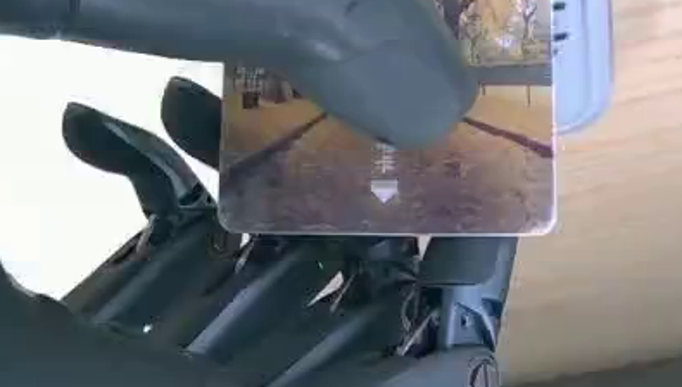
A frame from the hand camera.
[request] Which one is farther, camera-wise: the point at (665,166) or the point at (636,348)?
[reply] the point at (636,348)
[request] How far away from the viewer does the point at (675,33) sit? No need to be exact.
[reply] 20 cm
[request] How far into the scene is the point at (575,296), counting from the camera? No need to be exact.
[reply] 28 cm
[request] Which sits further from the lens, the point at (575,299) or the point at (251,182)?
[reply] the point at (575,299)
